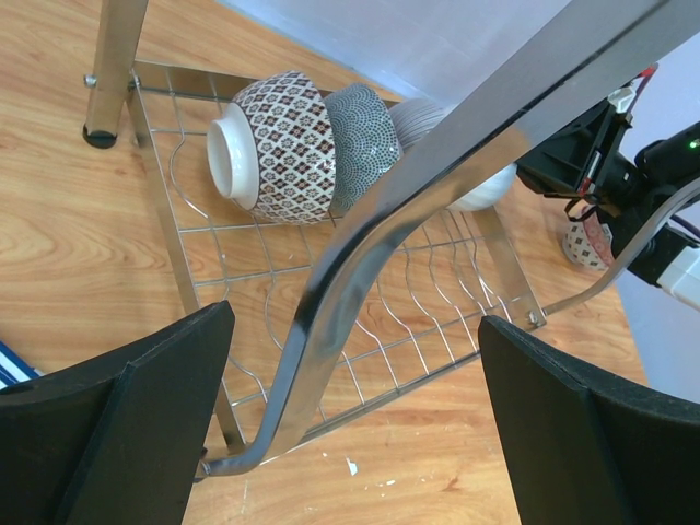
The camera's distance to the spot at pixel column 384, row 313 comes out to 44.1 cm.
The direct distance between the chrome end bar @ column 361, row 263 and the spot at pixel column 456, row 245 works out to 46.2 cm.
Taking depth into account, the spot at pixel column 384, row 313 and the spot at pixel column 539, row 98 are 38.0 cm apart.
